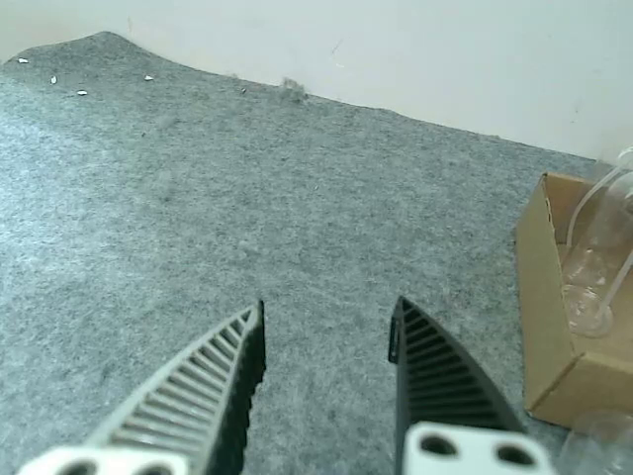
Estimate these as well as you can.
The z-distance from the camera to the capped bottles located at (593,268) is 12.0 in.
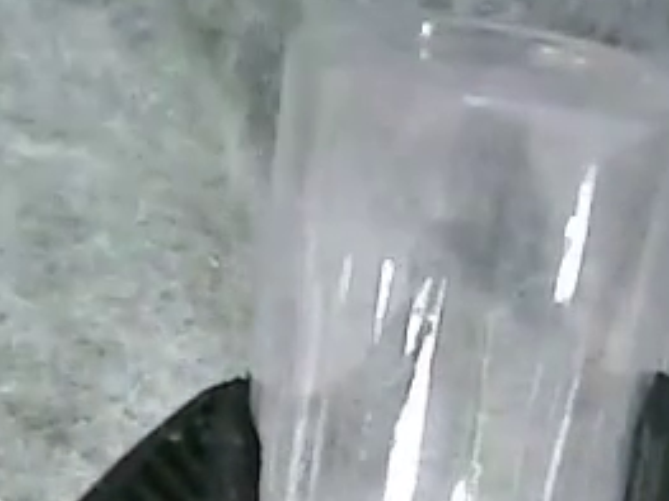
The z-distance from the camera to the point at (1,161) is 7.1 in.
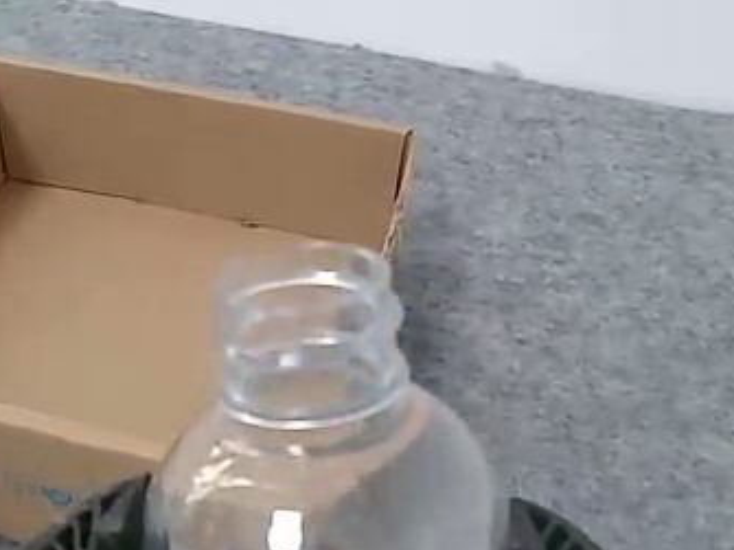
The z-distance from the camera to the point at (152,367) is 15.2 in.
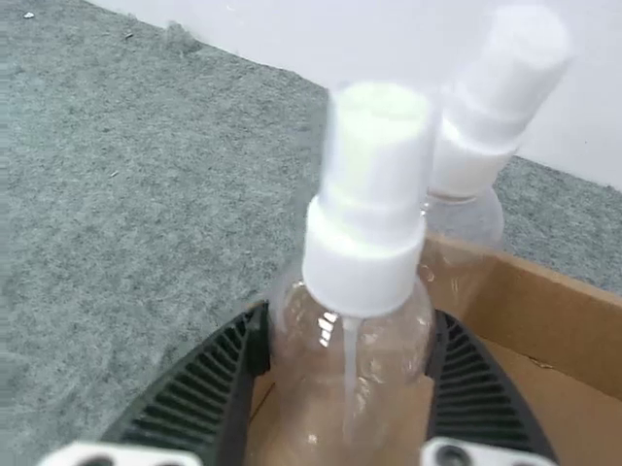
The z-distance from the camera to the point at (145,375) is 7.5 in.
